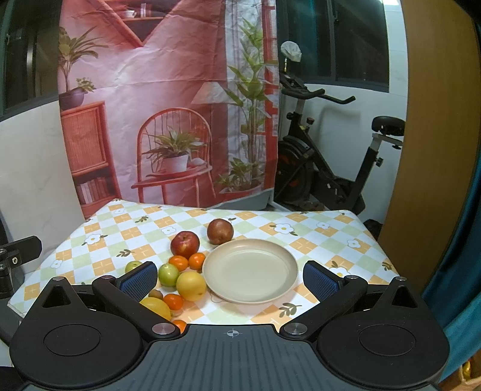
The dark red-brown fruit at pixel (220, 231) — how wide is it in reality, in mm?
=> Close to 66 mm.
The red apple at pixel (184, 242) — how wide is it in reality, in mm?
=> Close to 63 mm.
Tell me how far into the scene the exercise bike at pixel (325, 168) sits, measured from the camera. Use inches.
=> Around 49.9 in.
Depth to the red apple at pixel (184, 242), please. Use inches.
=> That's 18.8 in.
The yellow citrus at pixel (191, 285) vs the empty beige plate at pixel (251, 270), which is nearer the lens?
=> The yellow citrus, it seems.
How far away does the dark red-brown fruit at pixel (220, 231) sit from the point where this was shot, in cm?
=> Around 52.9 cm.
